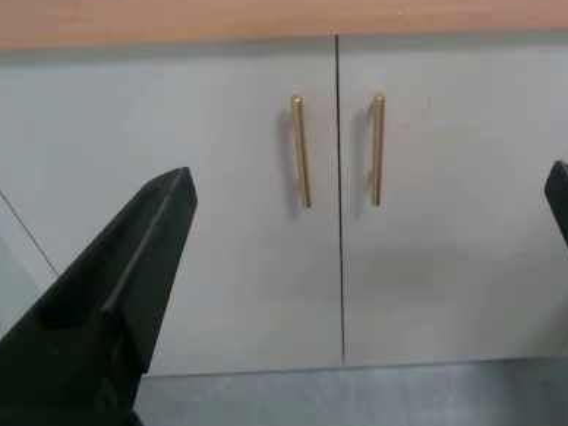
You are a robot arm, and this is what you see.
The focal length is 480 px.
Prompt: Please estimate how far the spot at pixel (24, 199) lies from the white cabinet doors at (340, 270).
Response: Roughly 39.3 cm

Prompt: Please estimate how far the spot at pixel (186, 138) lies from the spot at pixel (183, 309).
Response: Roughly 32.2 cm

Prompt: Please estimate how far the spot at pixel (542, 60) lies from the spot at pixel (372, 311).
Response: Roughly 44.9 cm

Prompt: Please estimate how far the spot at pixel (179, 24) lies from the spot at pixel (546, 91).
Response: Roughly 35.3 cm

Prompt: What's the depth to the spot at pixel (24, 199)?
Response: Roughly 56.9 cm

